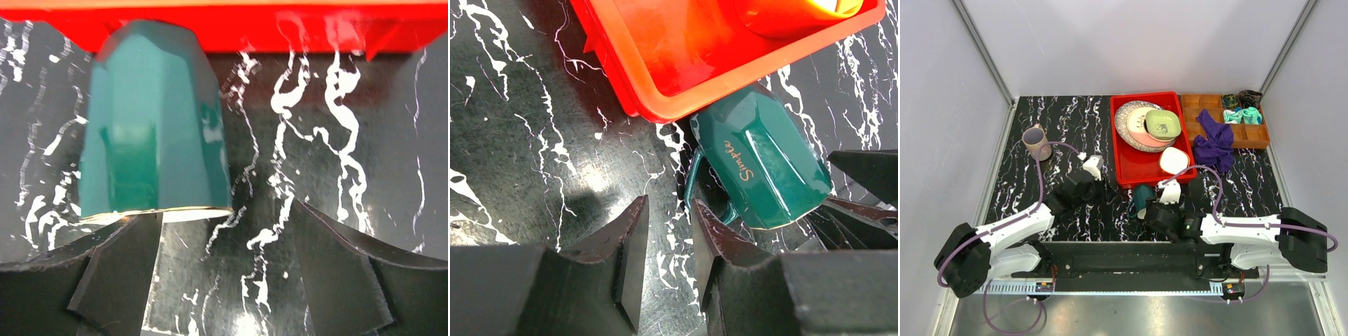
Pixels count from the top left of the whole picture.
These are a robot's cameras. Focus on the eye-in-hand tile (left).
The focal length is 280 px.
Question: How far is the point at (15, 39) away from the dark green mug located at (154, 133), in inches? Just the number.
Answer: 7.8

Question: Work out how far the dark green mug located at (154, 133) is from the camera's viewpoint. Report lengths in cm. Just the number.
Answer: 12.5

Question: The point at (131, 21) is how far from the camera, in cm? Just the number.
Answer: 14.9

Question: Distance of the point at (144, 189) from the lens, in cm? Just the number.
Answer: 11.8

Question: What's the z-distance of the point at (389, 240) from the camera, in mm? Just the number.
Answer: 191

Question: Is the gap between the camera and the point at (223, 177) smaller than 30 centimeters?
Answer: yep

